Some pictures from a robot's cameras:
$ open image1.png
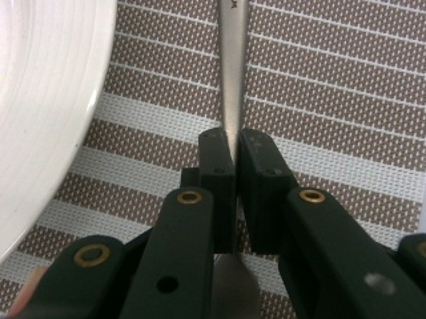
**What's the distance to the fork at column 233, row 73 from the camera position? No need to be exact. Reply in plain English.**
In this image, the depth of the fork at column 233, row 73 is roughly 11 centimetres.

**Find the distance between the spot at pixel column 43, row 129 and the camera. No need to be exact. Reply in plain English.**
From where the picture was taken, the spot at pixel column 43, row 129 is about 8 centimetres away.

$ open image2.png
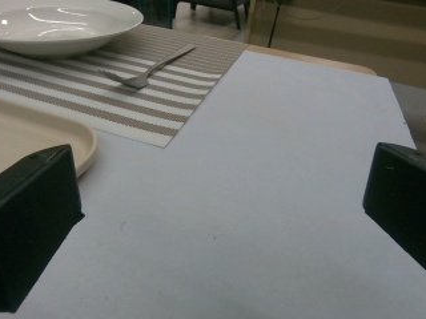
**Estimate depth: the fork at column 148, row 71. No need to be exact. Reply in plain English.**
From the viewpoint of this photo, the fork at column 148, row 71 is 31 centimetres away.

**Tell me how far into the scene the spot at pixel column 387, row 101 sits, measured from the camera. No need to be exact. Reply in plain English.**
The estimated depth of the spot at pixel column 387, row 101 from the camera is 32 centimetres.

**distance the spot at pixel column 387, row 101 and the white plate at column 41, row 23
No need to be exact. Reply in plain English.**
A string stretched from the spot at pixel column 387, row 101 to the white plate at column 41, row 23 would measure 45 centimetres.

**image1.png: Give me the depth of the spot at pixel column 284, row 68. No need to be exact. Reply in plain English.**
The camera depth at the spot at pixel column 284, row 68 is 11 centimetres.

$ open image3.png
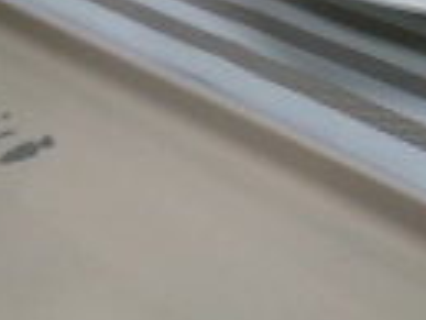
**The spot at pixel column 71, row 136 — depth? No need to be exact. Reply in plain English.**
Seen from the camera, the spot at pixel column 71, row 136 lies at a depth of 25 centimetres.

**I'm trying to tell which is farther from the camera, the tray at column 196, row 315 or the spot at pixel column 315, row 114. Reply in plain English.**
In this photo, of the tray at column 196, row 315 and the spot at pixel column 315, row 114, the more distant one is the spot at pixel column 315, row 114.

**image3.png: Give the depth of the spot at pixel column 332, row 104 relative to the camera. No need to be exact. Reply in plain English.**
The camera's distance to the spot at pixel column 332, row 104 comes out to 26 centimetres.

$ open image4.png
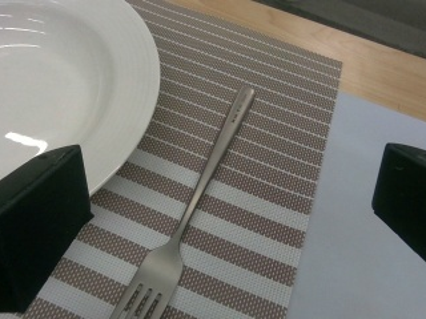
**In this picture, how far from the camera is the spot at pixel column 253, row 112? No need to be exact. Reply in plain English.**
The spot at pixel column 253, row 112 sits 22 centimetres from the camera.

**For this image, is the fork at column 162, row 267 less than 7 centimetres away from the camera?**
Nope

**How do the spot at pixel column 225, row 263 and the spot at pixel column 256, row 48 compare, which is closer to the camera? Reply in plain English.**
Between the spot at pixel column 225, row 263 and the spot at pixel column 256, row 48, the lens is nearest to the spot at pixel column 225, row 263.

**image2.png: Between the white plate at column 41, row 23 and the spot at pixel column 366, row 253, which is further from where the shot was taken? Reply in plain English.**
In terms of distance to the camera, between the spot at pixel column 366, row 253 and the white plate at column 41, row 23 the larger belongs to the white plate at column 41, row 23.

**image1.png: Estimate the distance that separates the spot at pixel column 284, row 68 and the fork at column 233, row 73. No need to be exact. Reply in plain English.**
Going straight from the spot at pixel column 284, row 68 to the fork at column 233, row 73 covers 2 centimetres.

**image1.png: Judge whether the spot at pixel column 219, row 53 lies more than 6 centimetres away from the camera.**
Yep

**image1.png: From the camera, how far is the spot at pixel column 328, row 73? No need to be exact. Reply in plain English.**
The spot at pixel column 328, row 73 sits 11 centimetres from the camera.

